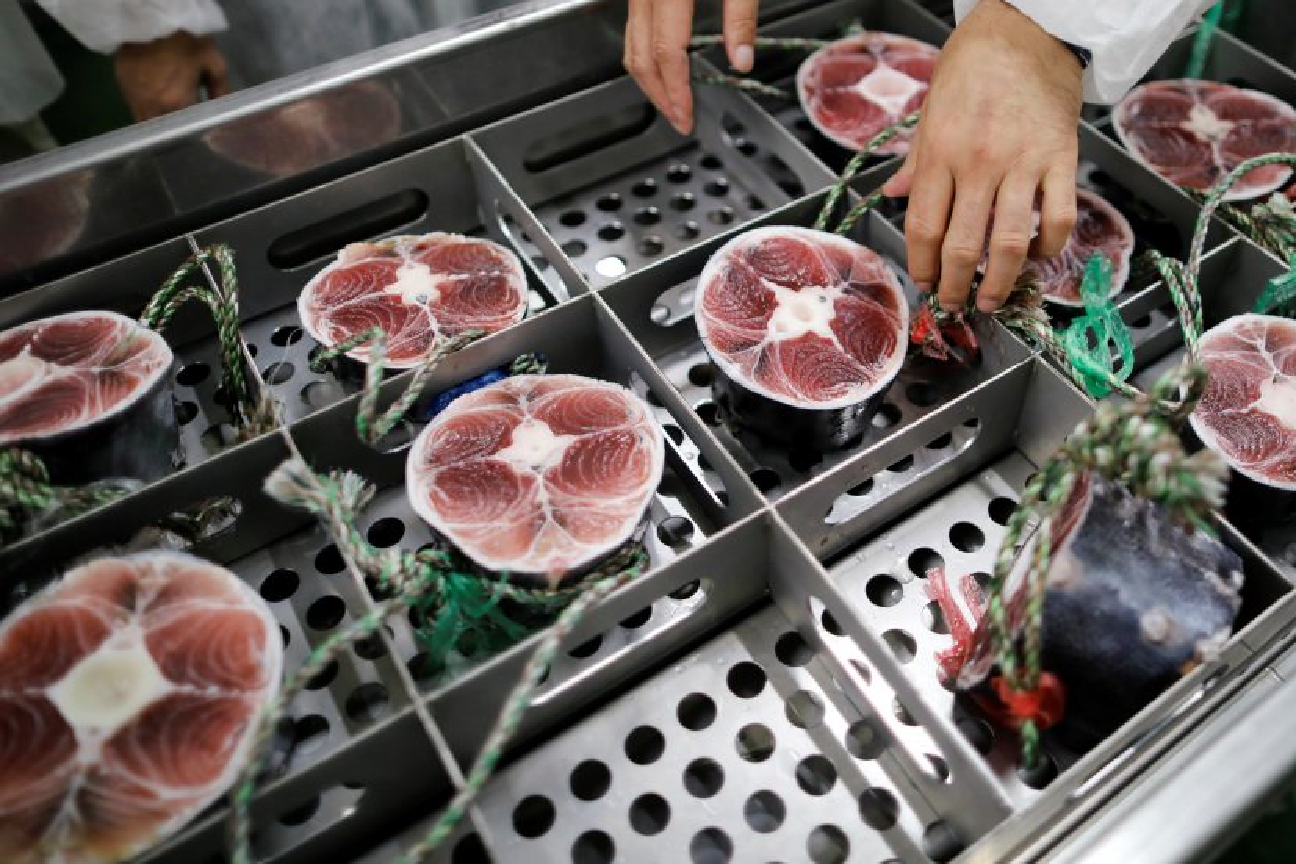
The true width of the frozen tuna tail section seen at (1118, 603) is 9.7 cm.
